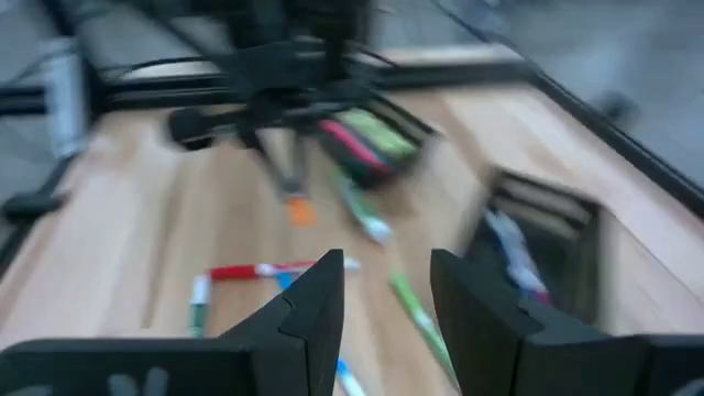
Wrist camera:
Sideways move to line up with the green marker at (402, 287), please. Right 1.2 inches.
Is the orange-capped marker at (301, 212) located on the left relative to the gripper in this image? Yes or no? Yes.
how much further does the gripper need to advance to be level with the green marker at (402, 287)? 6.8 inches.
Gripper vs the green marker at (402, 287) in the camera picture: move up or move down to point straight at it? Down.
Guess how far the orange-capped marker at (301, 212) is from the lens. 15.4 inches.
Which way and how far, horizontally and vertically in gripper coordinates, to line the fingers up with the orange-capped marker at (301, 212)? Left 2.7 inches; down 3.7 inches.
